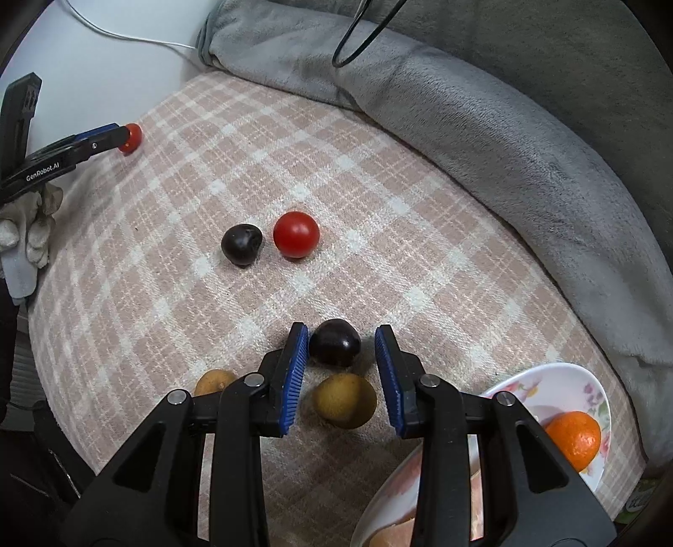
Does the small red tomato @ (297, 234) measure narrower than 10 millimeters? (Y/N)
Answer:
N
Is the dark plum-like fruit @ (335, 347) too wide to fit between the fingers when they open to 10 millimeters? (Y/N)
Answer:
Y
To get to the dark plum-like fruit @ (335, 347), what vertical direction in the photo does the small red tomato @ (297, 234) need to move in?
Answer:
down
Which direction in the image, down or up, should the small red tomato @ (297, 234) be moved toward the brown round fruit @ (345, 401)?
Answer:
down
